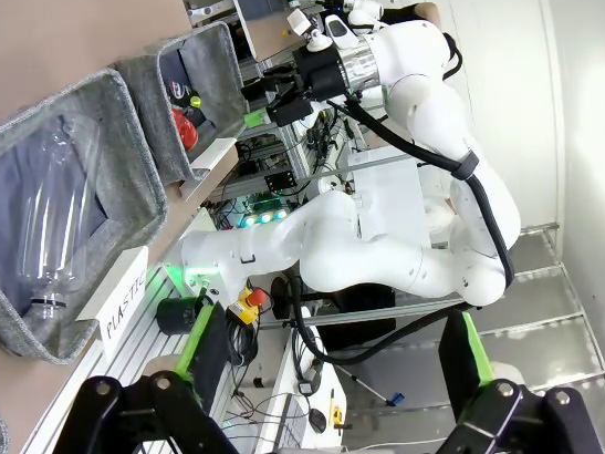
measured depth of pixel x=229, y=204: 2.33 m
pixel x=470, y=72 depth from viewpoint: 2.81 m
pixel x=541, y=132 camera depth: 2.85 m
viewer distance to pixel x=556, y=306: 2.66 m
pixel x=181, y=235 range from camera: 0.90 m
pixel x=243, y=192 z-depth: 2.08 m
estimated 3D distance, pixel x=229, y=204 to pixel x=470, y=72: 2.11 m
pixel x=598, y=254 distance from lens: 2.35 m
